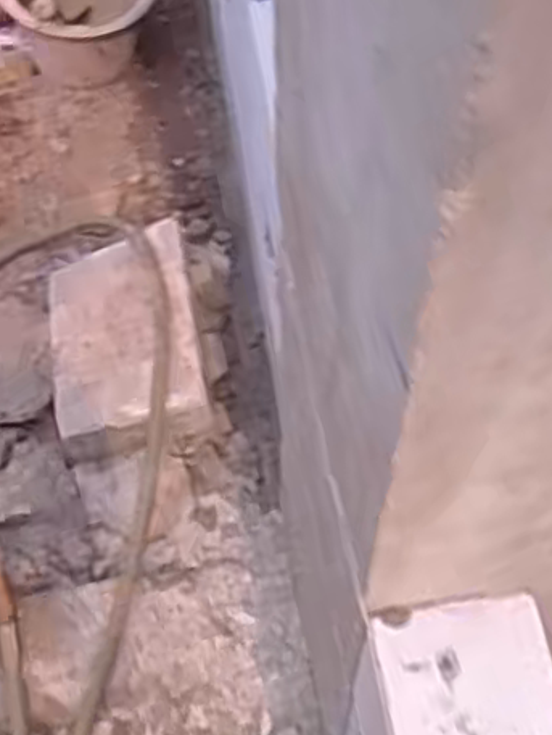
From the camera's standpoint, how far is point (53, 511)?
1265 mm

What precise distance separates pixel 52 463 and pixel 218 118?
62.5 centimetres

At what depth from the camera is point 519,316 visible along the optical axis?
0.335m

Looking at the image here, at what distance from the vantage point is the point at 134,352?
1270 millimetres

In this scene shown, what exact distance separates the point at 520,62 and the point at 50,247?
1.284 metres

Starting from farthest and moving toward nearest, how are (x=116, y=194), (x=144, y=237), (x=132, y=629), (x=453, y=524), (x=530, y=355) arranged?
(x=116, y=194) → (x=144, y=237) → (x=132, y=629) → (x=453, y=524) → (x=530, y=355)

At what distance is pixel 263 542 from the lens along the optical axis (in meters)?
1.258

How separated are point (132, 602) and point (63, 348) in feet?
1.082

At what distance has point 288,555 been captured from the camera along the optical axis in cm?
122.6

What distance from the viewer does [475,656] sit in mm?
595

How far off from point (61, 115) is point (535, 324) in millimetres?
1417

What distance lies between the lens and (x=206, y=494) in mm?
1318

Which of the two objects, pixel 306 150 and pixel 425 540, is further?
pixel 306 150

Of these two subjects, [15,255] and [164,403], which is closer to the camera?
[164,403]

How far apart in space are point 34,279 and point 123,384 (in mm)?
274

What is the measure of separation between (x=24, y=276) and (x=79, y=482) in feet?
1.068

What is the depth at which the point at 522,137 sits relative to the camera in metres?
0.251

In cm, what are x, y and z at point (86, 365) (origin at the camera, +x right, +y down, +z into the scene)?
(-24.8, -0.4, 128.1)

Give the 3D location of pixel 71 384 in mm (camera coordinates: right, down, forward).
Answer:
(-264, 21, 1271)

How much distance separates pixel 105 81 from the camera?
154.4 cm

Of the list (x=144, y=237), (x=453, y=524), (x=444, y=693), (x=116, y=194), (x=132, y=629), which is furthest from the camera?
(x=116, y=194)

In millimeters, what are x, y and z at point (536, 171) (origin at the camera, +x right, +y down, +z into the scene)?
(70, -53, 264)

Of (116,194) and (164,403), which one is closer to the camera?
(164,403)
